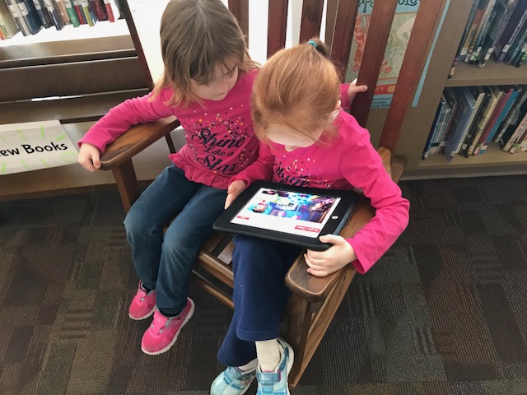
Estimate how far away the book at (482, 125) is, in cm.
128.7
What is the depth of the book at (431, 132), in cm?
135.8
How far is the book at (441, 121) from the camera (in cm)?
134.5
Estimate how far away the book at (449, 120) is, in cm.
132.9
